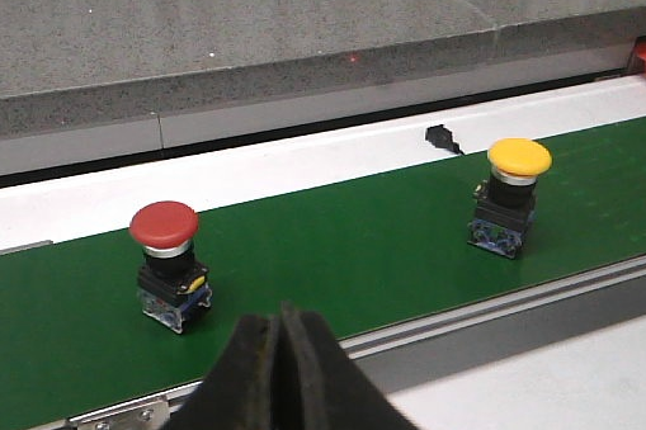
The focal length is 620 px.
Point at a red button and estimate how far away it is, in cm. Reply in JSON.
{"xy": [163, 226], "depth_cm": 34.7}
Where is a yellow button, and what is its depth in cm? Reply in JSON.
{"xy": [515, 156], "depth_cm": 39.7}
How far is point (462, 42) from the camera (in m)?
0.667
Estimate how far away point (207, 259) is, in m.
0.437
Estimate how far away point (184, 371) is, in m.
0.364
